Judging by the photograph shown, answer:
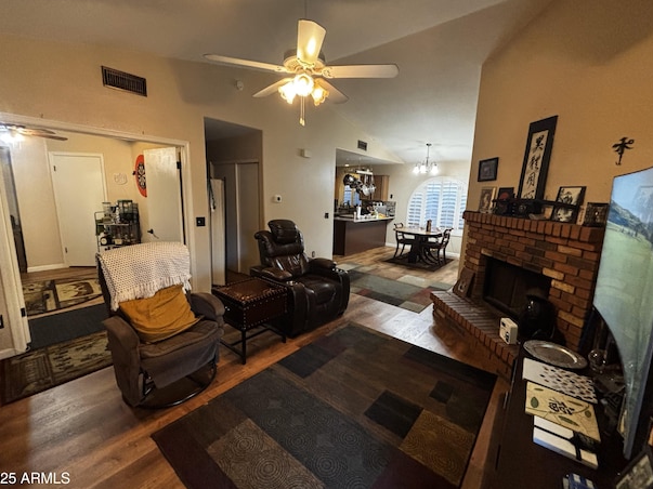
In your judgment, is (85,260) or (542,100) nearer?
(542,100)

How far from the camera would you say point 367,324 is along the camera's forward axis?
3181 millimetres

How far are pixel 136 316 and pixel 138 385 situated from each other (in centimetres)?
47

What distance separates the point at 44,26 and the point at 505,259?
4266 millimetres

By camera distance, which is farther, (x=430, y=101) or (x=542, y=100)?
(x=430, y=101)

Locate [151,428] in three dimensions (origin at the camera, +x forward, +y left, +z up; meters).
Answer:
(1.73, 1.09, -1.15)

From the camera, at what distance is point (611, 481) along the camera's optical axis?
2.60ft

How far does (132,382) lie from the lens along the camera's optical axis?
5.67 ft

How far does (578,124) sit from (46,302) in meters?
5.84

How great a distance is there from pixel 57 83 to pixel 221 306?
228 centimetres

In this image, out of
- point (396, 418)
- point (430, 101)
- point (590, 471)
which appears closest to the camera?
point (590, 471)

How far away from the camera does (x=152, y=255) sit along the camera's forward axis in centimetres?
216

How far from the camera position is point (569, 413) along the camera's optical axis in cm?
103

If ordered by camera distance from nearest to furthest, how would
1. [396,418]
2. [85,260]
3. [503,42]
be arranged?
1. [396,418]
2. [503,42]
3. [85,260]

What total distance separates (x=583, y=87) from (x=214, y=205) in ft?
13.6

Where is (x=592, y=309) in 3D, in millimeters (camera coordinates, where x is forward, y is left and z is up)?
(1722, -1680, -412)

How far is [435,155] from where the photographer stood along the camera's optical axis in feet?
21.9

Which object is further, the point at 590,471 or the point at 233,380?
the point at 233,380

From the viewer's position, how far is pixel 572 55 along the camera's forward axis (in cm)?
208

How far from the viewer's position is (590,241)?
1.82m

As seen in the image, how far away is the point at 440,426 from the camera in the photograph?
1.78 m

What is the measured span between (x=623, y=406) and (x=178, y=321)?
2.43 meters

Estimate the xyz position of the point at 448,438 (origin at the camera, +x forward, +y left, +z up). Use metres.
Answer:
(1.70, -0.75, -1.20)
